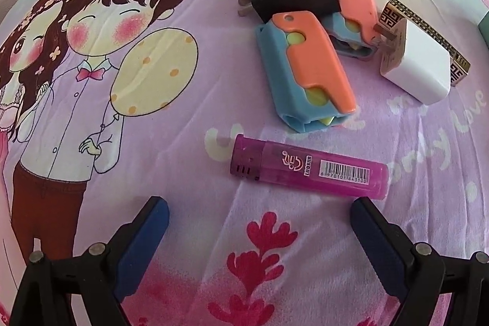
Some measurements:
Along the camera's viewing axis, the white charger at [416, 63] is 11 centimetres out.
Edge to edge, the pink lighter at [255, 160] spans 2 centimetres.
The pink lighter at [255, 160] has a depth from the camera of 11 centimetres.
